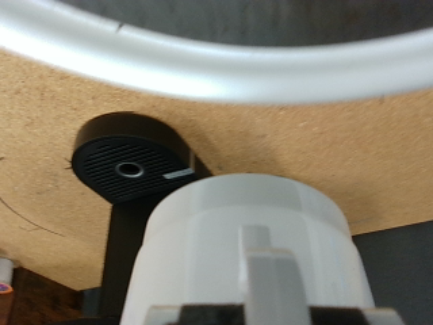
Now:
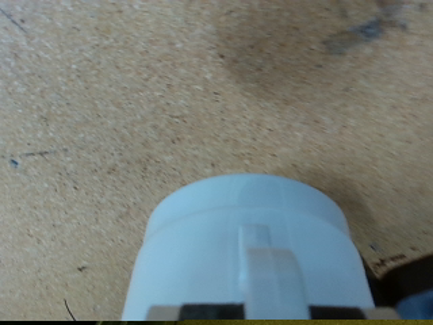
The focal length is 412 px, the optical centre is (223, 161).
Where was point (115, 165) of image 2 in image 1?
[21, 89]
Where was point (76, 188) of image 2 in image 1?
out of view
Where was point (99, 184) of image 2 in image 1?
[10, 101]
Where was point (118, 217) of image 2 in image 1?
[26, 125]
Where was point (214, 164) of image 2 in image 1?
[95, 97]
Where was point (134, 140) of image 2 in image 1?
[34, 73]
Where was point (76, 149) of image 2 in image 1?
out of view
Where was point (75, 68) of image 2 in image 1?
out of view
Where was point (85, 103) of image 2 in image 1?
out of view
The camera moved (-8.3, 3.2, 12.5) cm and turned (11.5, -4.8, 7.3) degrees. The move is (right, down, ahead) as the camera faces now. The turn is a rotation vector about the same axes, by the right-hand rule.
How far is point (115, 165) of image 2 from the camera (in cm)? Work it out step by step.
Same point in image 1: (21, 89)
Lens distortion: small
Corrected for the turn = (21, 89) rotated by (-11.5, 4.8, -7.3) degrees = (62, 196)
Parallax in x = 62 − 115 = -53 px
Pixels from centre = 62 − 223 = -161 px
Depth = (focal length × move right − pixels from centre × move ahead) / parallax = (412 × (-8.3) − (-161) × 12.5) / (-53) = (-3419.6 − (-2012.5)) / (-53) = -1407.1 / (-53) = 26.5 cm
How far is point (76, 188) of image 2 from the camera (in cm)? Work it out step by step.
Same point in image 1: out of view, so can't triangulate
Depth by eye ≈ 28.7 cm
